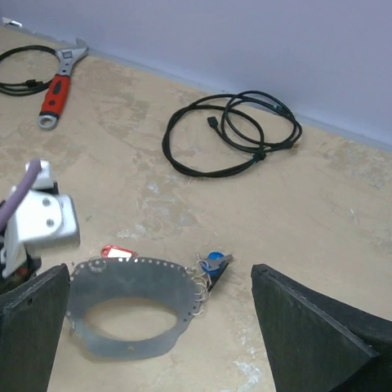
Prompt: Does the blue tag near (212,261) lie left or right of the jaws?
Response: Right.

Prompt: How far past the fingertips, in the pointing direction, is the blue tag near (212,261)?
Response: Approximately 17.8 centimeters.

